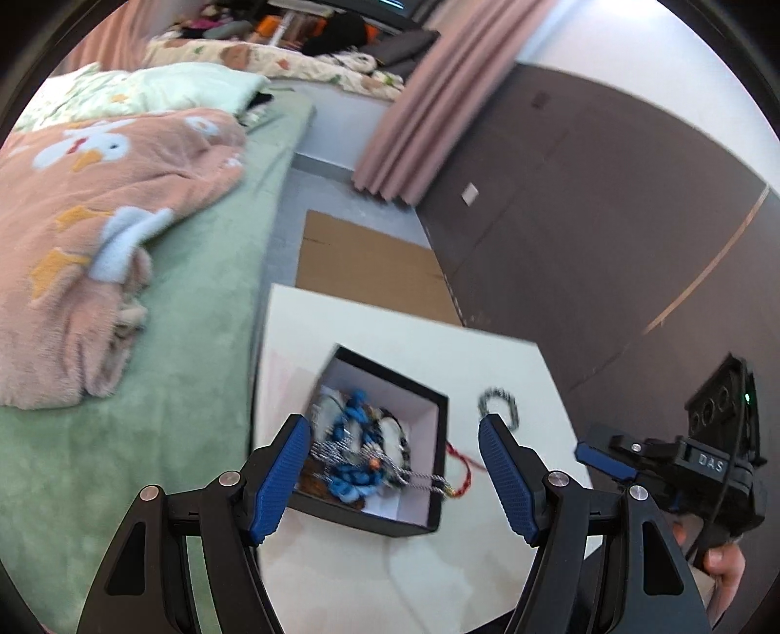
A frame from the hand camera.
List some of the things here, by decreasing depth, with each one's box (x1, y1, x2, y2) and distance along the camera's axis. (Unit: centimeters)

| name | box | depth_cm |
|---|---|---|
| brown cardboard sheet | [296, 211, 462, 326] | 112.7 |
| black open box | [288, 347, 448, 537] | 26.1 |
| silver chain | [310, 429, 453, 496] | 20.6 |

